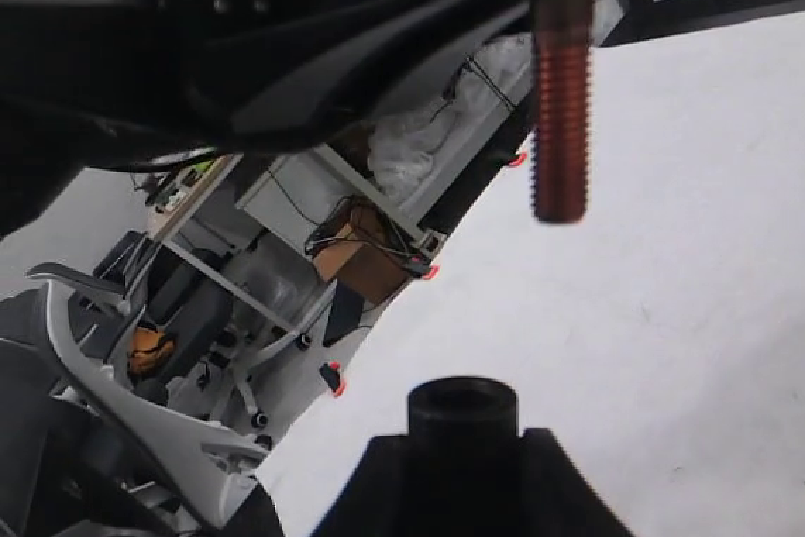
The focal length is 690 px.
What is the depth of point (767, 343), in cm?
37.3
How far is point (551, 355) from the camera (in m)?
0.49
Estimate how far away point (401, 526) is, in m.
0.09
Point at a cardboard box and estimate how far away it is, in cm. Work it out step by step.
Pixel: (353, 258)
Endpoints: (337, 223), (378, 301)
Span in the image = √((378 − 337)² + (301 − 223)²) = 88 px
Actual span ≈ 29.4 cm
Depth = focal length × actual span ÷ span in the image = 690 × 29.4 ÷ 88 = 230.5 cm
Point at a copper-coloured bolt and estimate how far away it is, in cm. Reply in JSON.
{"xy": [566, 169], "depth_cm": 11.3}
